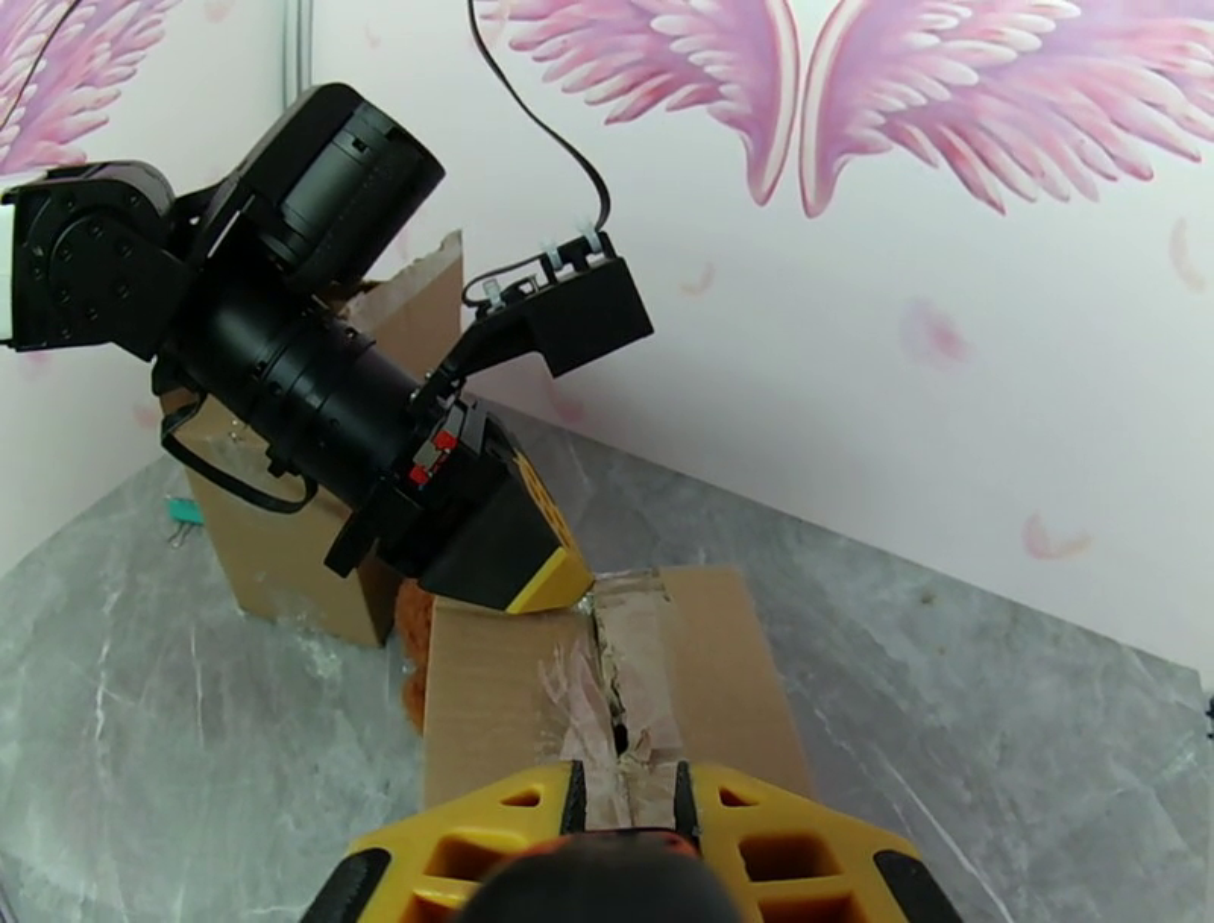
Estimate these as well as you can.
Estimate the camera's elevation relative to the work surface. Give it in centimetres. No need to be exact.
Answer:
36
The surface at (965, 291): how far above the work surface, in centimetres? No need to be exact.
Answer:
24
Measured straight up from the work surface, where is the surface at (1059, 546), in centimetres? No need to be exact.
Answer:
7
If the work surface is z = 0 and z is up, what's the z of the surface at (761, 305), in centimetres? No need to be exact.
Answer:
18
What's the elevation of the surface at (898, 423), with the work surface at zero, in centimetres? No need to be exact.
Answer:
12
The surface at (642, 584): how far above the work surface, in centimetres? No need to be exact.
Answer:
16
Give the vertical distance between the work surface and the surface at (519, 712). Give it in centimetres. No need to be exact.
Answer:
16
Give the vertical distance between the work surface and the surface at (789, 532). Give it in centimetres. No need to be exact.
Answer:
0
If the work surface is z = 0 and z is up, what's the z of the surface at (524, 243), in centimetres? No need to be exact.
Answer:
19
